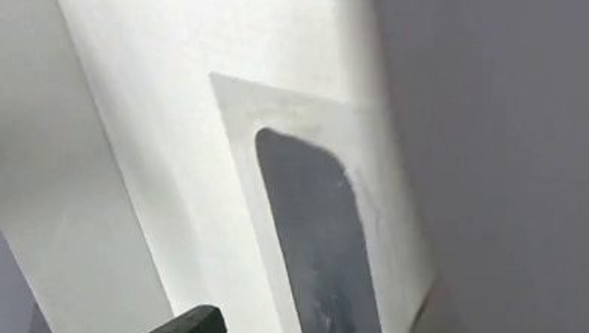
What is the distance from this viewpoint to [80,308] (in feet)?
0.926

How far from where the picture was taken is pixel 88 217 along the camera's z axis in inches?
11.37

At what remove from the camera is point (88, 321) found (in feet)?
0.931

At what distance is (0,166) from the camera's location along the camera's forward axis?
0.930 ft

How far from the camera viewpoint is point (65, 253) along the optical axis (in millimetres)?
286
